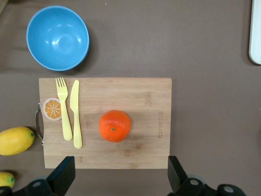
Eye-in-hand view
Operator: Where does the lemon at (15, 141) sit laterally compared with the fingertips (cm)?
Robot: About 26.0 centimetres left.
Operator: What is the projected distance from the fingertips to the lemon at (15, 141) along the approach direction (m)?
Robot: Still 0.195 metres.
